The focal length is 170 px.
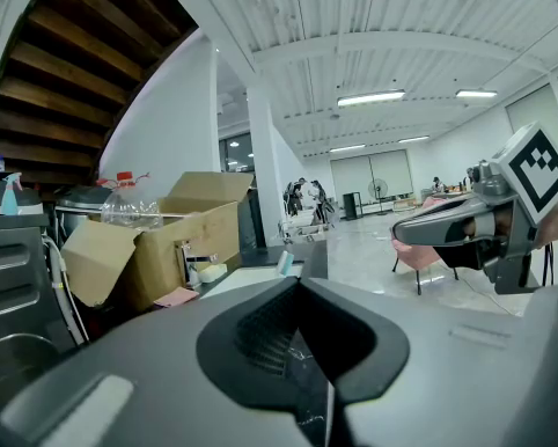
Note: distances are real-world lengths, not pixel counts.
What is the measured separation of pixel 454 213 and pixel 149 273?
70.7cm

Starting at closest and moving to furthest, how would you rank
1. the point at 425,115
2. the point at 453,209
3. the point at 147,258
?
the point at 453,209
the point at 147,258
the point at 425,115

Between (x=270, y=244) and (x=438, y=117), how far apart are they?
513.3 cm

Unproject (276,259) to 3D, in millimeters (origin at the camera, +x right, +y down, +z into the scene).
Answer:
(-13, 160, 767)

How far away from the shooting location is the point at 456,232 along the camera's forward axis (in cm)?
12.1

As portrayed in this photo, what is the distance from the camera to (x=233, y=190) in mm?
991

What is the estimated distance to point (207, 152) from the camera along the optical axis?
1114 millimetres

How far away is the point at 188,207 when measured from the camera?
3.126 ft

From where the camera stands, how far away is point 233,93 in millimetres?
4324

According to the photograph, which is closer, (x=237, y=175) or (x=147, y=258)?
(x=147, y=258)

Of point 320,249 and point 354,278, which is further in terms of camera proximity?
point 354,278

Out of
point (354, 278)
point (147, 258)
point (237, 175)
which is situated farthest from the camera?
point (354, 278)

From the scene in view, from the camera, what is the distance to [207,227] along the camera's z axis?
703 mm

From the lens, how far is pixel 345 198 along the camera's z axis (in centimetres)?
441.3

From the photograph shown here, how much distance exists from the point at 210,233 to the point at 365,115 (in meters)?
3.912

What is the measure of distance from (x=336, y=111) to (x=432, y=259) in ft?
9.845

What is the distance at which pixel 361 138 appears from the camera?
12.347ft

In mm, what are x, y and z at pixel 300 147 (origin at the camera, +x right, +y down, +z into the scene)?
(528, -1916, 4112)

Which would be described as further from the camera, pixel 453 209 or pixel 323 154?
pixel 323 154

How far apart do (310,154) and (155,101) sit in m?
3.756

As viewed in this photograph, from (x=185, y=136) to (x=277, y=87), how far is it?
69.10 inches

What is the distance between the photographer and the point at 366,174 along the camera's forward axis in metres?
4.183

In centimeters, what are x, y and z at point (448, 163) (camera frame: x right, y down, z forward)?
(478.1, -152.8, 344.1)
